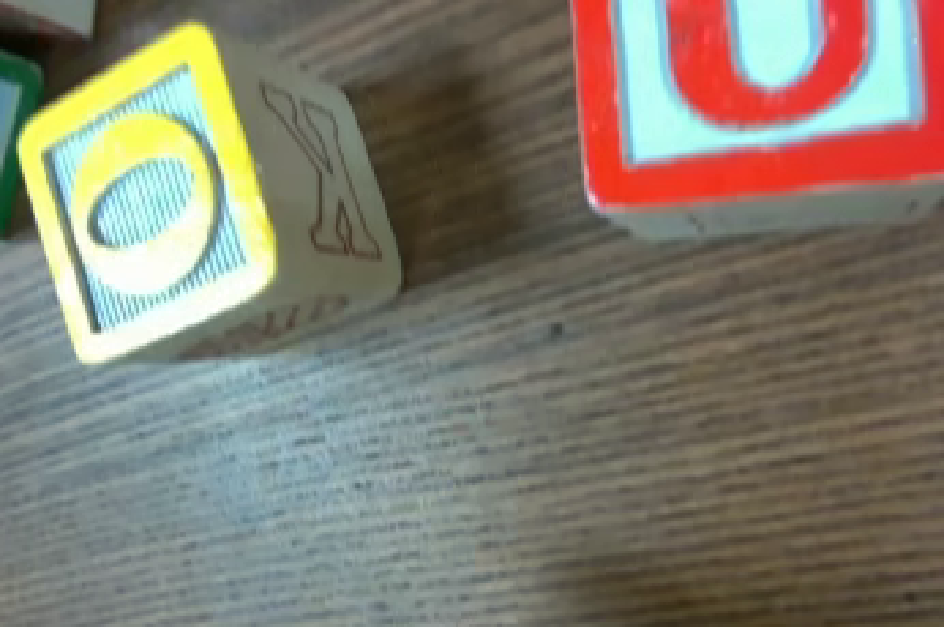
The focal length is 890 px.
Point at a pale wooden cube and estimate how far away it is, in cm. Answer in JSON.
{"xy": [203, 186], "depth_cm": 9.3}
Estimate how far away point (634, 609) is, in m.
0.107
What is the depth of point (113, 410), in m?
0.138
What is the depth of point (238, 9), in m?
0.126
